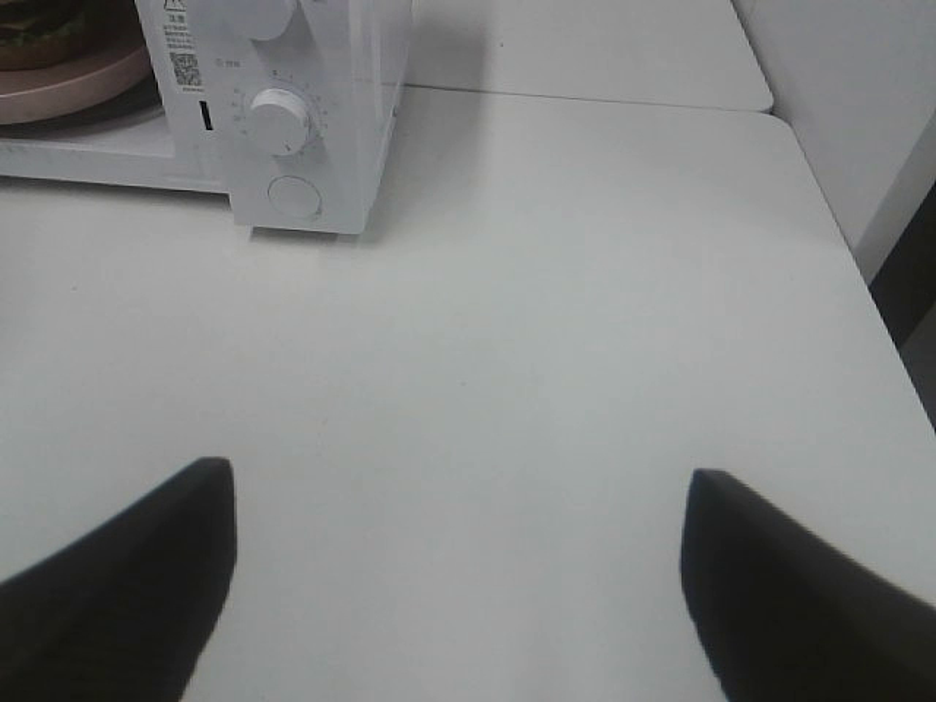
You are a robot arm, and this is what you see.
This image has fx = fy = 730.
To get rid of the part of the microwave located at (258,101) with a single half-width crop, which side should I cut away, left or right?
Left
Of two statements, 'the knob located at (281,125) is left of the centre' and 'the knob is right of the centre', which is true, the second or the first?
The first
